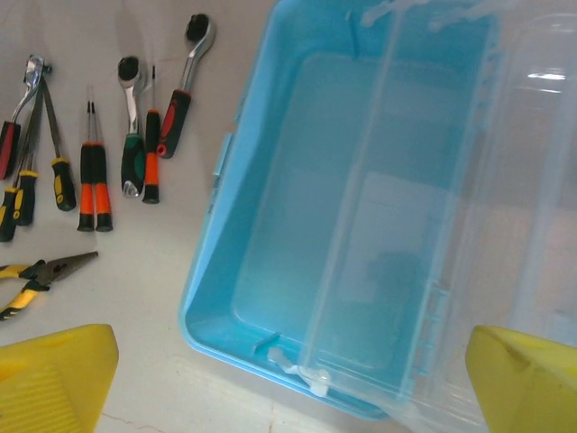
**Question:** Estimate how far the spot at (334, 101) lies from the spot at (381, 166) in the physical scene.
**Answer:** 72 millimetres

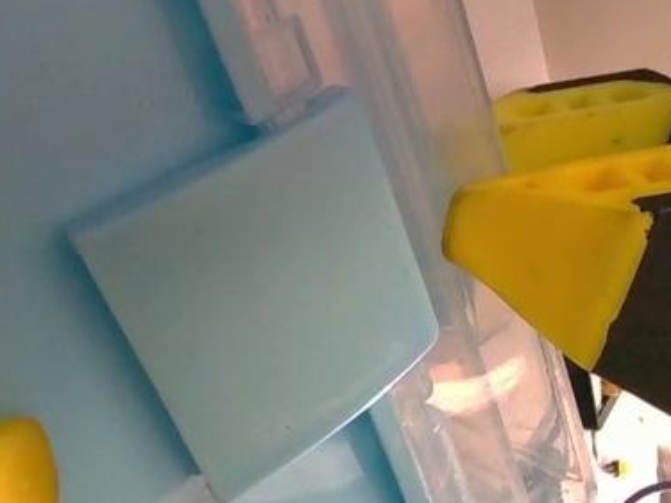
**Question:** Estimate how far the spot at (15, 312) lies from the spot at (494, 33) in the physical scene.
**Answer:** 431 millimetres

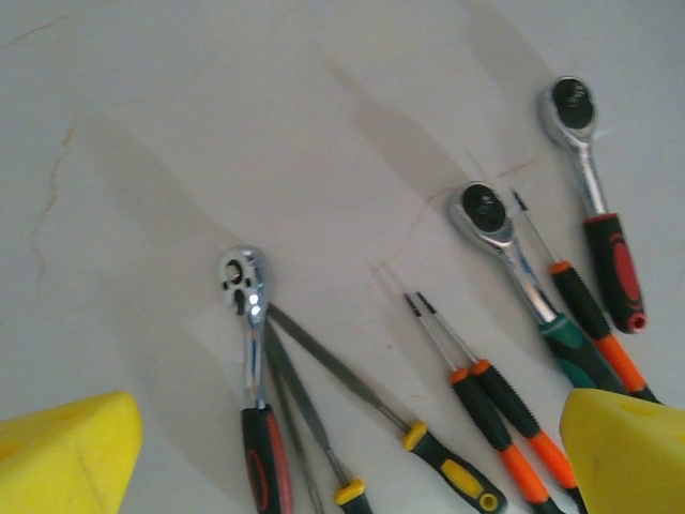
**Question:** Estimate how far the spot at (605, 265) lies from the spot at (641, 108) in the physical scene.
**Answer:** 106 millimetres

